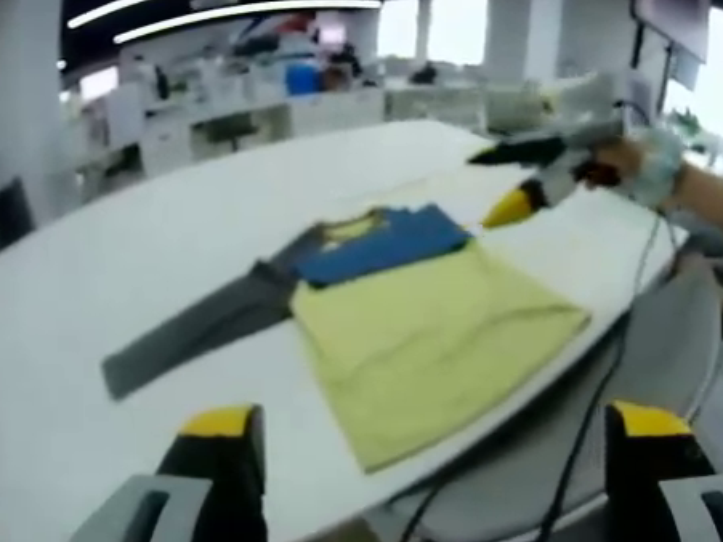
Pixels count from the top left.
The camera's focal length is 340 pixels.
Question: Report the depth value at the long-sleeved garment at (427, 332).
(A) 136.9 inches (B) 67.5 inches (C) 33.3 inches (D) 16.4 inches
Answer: D

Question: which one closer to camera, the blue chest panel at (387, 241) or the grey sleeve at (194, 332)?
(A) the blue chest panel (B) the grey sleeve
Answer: B

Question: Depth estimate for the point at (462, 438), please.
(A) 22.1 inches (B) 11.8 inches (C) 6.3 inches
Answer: B

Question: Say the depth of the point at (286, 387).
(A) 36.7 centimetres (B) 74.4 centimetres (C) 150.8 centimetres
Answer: A

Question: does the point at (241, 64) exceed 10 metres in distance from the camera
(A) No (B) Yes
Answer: A

